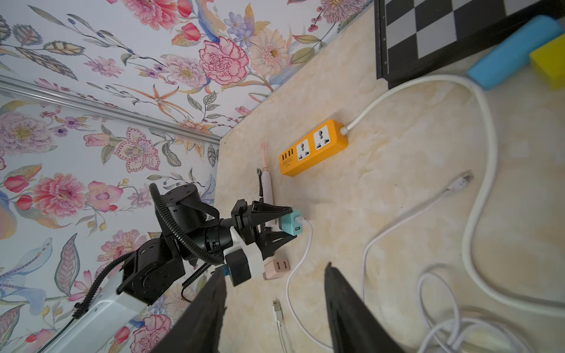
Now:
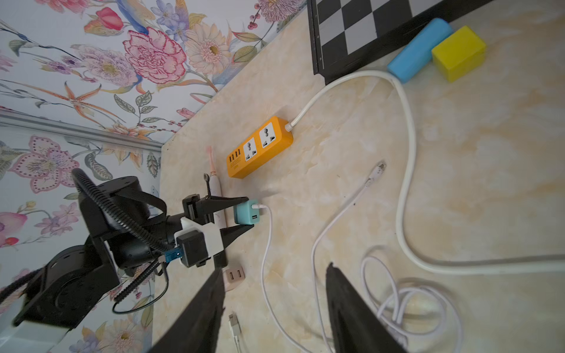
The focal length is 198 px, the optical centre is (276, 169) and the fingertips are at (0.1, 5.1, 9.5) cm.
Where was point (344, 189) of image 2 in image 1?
[402, 199]
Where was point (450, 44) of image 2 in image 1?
[557, 47]
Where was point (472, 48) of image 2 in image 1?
out of view
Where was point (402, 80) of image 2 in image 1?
[485, 87]
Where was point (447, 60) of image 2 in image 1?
[550, 65]
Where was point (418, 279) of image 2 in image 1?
[487, 311]
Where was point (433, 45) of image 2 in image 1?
[532, 48]
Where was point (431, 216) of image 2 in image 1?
[509, 241]
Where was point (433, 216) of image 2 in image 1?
[513, 242]
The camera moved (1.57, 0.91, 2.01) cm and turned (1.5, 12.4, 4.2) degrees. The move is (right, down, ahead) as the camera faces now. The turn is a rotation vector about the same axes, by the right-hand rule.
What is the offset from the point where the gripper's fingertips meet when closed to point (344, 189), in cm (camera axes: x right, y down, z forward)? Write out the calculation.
Match in image 1: (402, 199)
Lens distortion: small
Corrected for the turn = (402, 199) rotated by (-1.5, -12.4, -4.2) degrees = (350, 194)
Shift in x = 350 − 344 = 6 px, too small to triangulate
Depth by eye ≈ 27.8 cm
Right of the camera ≈ 9.6 cm
Down from the camera ≈ 2.6 cm
From the fingertips = (right, down, depth) − fingertips = (9.6, 2.6, 27.8) − (0.1, 5.1, 9.5) = (9.5, -2.5, 18.3) cm
Would closing now pinch that exact spot? no
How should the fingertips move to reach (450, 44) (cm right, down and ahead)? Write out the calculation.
Match in image 1: (557, 47)
Lens distortion: small
Corrected for the turn = (557, 47) rotated by (-1.5, -12.4, -4.2) degrees = (448, 65)
Shift in y = 65 − 44 = 21 px
Pixels from centre = 65 − 169 = -104 px
Depth = (focal length × move down − pixels from centre × move ahead) ÷ shift = (198 × 0.91 − (-104) × 2.01) ÷ 21 = (180.18 − (-209.04)) ÷ 21 = 389.22 ÷ 21 = 18.5 cm
Right of the camera ≈ 16.5 cm
Down from the camera ≈ -10.9 cm
From the fingertips = (right, down, depth) − fingertips = (16.5, -10.9, 18.5) − (0.1, 5.1, 9.5) = (16.4, -16.0, 9.0) cm
Would closing now pinch that exact spot? no
